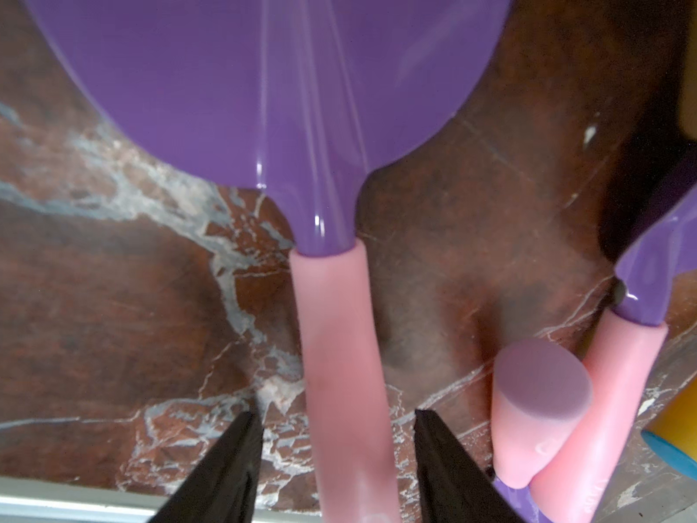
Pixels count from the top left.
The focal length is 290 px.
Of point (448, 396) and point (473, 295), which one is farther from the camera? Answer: point (448, 396)
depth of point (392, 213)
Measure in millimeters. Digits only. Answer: 75
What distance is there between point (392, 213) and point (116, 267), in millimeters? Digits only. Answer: 65
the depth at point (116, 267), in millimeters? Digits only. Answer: 64
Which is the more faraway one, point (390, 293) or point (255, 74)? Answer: point (390, 293)
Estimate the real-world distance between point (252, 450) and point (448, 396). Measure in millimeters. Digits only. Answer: 78
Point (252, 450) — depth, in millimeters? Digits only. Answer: 87
